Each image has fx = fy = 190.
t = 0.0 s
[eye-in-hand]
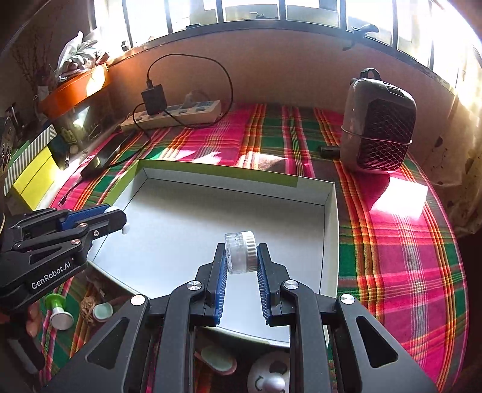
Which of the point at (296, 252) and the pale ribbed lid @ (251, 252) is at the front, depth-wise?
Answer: The pale ribbed lid @ (251, 252)
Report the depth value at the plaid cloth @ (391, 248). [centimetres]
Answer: 14.8 cm
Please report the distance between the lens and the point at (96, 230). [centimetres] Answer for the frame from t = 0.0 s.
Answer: 11.3 cm
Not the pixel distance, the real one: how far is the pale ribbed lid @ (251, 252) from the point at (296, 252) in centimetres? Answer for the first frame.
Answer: 7.3 cm
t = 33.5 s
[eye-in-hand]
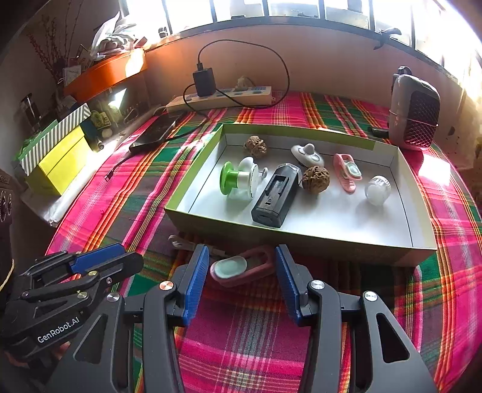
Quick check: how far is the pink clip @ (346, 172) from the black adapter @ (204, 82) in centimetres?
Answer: 36.2 cm
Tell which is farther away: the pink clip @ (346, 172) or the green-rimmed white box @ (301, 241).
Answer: The pink clip
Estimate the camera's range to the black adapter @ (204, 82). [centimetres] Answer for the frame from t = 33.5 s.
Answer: 35.6 cm
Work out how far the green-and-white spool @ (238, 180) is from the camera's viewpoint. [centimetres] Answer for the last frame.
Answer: 17.2 cm
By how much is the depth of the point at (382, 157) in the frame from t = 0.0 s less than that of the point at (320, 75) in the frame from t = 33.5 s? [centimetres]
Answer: 17.6 cm
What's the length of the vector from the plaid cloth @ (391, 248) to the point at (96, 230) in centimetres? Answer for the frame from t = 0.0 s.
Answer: 28.3 cm
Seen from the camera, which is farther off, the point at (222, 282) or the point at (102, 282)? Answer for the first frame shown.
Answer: The point at (102, 282)
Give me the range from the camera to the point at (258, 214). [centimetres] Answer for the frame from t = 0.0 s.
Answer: 19.0 cm
